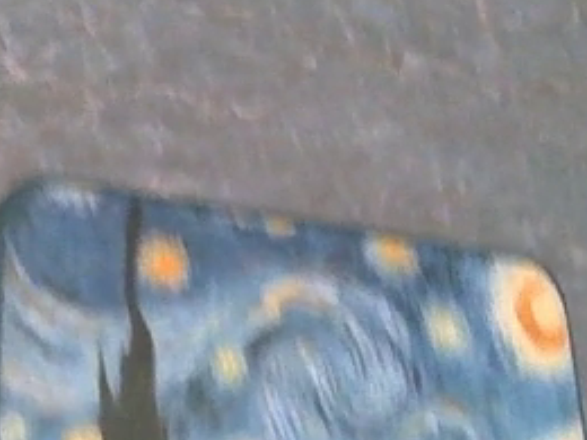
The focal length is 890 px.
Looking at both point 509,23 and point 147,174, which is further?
point 509,23

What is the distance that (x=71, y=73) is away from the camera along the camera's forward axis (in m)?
0.291

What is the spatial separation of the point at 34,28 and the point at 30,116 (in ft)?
0.107

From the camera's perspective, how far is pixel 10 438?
169 mm

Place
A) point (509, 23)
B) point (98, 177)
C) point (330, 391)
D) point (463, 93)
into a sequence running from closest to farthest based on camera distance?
point (330, 391) → point (98, 177) → point (463, 93) → point (509, 23)

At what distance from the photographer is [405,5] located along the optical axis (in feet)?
1.314

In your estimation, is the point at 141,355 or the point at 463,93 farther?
the point at 463,93

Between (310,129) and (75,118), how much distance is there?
0.097 meters

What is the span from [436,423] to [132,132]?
0.453 feet

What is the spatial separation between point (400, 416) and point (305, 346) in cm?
3.2

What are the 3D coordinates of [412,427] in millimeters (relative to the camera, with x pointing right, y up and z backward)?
(29, -52, -229)

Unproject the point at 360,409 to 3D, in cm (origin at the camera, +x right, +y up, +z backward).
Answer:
(1.6, -4.6, -22.1)

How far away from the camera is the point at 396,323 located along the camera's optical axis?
0.774 ft

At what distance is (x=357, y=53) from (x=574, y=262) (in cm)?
13.3

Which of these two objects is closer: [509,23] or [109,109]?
[109,109]

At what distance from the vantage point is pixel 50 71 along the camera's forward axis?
0.943 feet

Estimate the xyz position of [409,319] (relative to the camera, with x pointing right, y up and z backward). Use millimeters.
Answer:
(29, -26, -239)

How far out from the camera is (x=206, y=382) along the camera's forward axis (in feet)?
0.652

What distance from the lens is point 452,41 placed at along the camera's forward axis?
410 millimetres

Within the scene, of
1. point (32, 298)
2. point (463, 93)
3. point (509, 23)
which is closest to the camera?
point (32, 298)

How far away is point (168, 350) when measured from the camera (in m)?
0.195

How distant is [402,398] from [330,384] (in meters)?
0.022

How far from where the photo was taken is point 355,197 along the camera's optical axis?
0.347m
